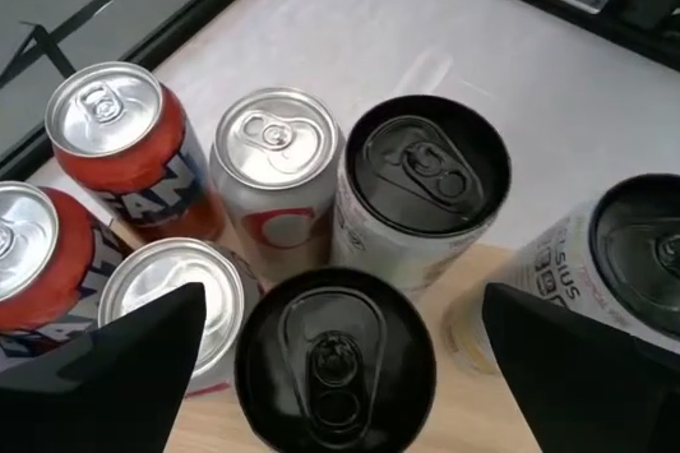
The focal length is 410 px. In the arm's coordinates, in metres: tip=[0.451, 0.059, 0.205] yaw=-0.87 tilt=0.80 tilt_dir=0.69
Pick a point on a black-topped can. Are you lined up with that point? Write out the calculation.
Black-topped can: at (332, 364)
Spot straight below the gripper: (338, 310)
Error right in the image ≈ -0.002 m
Error up in the image ≈ -0.014 m
Image right, in the arm's axes = (cos(yaw), sin(yaw)) = (cos(-0.87), sin(-0.87)) = (0.645, -0.764)
Image up, in the arm's axes = (-sin(yaw), cos(yaw)) = (0.764, 0.645)
Move = error right * image right + error up * image up = -0.002 * (0.645, -0.764) + (-0.014) * (0.764, 0.645) = (-0.012, -0.008) m
Target = tip + move = (0.451, 0.059) + (-0.012, -0.008) = (0.439, 0.051) m
Distance to move = sqrt((-0.012)^2 + (-0.008)^2) = 0.014 m
Lined up (within 0.02 m)? 0.014 < 0.02, so yes
